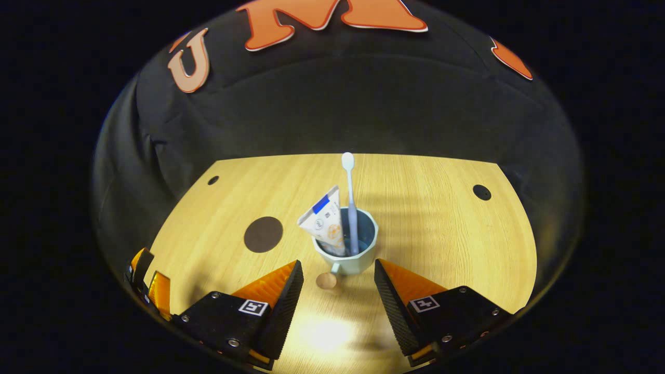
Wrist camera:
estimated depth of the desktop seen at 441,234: 240mm
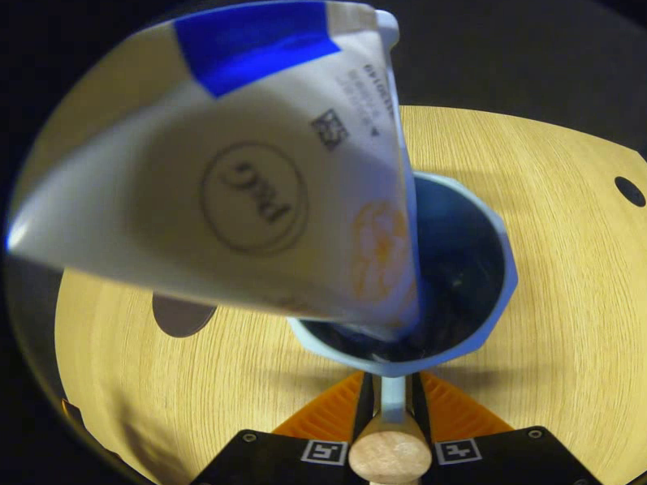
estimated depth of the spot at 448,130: 250mm
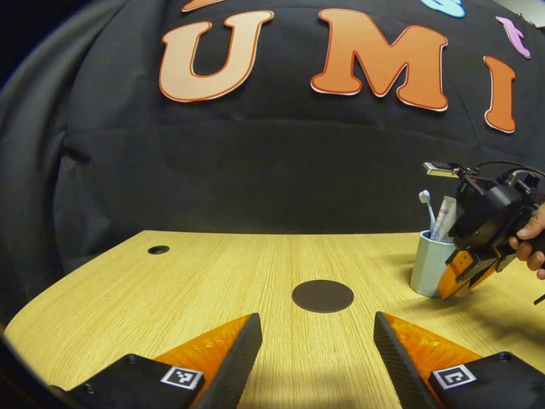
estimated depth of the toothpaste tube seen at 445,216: 286mm
